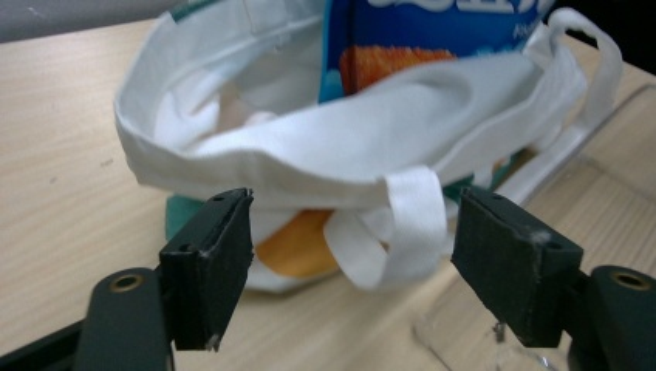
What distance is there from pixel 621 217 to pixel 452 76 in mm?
221

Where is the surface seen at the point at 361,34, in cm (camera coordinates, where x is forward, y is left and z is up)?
(18.3, -1.9, 8.2)

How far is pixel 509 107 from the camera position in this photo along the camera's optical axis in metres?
0.18

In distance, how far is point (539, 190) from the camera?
27.2 cm

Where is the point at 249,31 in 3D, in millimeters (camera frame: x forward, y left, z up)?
(193, 44, 89)

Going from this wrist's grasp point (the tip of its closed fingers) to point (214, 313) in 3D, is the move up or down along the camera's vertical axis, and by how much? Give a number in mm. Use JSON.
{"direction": "down", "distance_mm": 20}

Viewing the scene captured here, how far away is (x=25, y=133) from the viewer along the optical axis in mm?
243

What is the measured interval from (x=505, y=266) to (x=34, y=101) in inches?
13.59

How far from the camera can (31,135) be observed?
24.3 centimetres

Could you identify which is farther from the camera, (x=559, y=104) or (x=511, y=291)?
(x=559, y=104)

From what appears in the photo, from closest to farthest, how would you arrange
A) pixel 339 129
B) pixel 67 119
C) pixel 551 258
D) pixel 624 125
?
pixel 551 258 < pixel 339 129 < pixel 67 119 < pixel 624 125

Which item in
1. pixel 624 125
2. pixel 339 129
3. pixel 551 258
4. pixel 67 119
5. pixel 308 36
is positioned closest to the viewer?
pixel 551 258

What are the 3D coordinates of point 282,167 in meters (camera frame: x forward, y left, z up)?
(0.139, 0.018, 0.007)

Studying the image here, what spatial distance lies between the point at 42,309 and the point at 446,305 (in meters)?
0.22

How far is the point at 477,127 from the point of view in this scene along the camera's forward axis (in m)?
0.17

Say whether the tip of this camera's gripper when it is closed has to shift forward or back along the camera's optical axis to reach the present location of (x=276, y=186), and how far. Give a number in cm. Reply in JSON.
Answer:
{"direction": "forward", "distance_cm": 3.4}

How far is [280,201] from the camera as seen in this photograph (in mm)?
152

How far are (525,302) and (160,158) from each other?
0.428 ft

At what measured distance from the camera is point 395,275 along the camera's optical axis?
134 millimetres

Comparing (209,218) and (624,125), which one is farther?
(624,125)

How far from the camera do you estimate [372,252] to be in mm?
160

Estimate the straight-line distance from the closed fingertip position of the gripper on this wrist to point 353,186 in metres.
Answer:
0.03

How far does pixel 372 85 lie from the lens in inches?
7.51

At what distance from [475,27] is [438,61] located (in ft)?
0.08

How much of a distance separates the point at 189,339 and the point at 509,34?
20.7 cm

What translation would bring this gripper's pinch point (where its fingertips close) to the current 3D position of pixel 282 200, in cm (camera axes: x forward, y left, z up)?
(3.8, 3.1, 0.0)

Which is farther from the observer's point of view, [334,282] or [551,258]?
[334,282]
